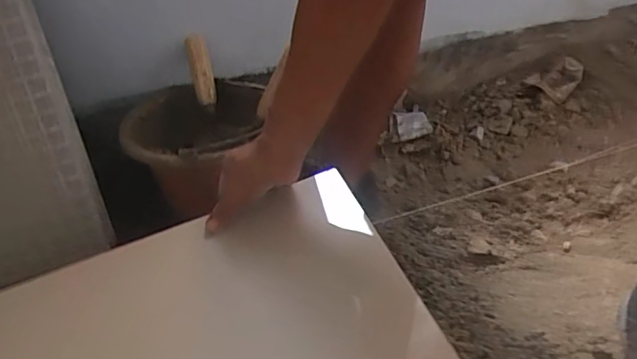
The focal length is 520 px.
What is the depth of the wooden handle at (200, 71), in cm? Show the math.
Opposite edges: (194, 34), (209, 109)
Actual span ≈ 12.8 cm
Span in the image = √((209 − 194)² + (109 − 34)²) = 76 px
Distance = focal length × actual span ÷ span in the image = 520 × 12.8 ÷ 76 = 87.6 cm
